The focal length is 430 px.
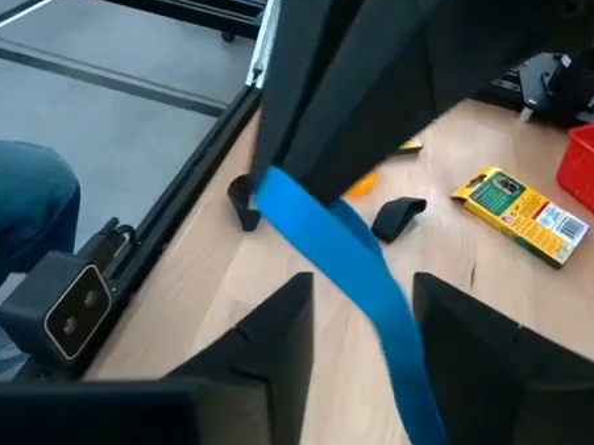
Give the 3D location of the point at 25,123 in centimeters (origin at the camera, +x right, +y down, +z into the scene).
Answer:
(-97.8, -36.1, 161.3)

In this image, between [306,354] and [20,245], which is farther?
[20,245]

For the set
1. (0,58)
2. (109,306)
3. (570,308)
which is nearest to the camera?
(109,306)

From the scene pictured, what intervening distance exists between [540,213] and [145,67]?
1946 mm

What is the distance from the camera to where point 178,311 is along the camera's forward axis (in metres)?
0.292

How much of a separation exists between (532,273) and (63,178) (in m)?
0.744

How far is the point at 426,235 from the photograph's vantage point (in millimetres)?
360

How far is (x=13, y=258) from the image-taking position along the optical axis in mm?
744

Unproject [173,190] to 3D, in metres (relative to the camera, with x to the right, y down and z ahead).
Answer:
(-0.102, -0.027, 0.364)

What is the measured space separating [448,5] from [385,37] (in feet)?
0.038

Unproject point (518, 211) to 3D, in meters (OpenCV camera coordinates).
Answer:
(0.204, -0.010, 0.379)

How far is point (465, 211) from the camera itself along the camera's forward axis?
38.5 centimetres

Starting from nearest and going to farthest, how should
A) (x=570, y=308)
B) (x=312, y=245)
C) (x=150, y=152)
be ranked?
(x=312, y=245) → (x=570, y=308) → (x=150, y=152)

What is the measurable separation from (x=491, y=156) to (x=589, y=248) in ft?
0.444

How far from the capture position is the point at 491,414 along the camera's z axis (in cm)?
6.6

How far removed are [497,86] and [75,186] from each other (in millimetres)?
713

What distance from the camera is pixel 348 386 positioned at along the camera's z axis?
26.7 cm

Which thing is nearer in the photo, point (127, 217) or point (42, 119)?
point (127, 217)

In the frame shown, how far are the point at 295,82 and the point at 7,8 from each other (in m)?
2.719

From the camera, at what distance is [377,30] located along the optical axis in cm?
6.8

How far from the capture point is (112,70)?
191.2 cm

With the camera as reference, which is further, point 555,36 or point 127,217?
point 127,217

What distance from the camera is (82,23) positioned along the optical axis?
2.177 metres
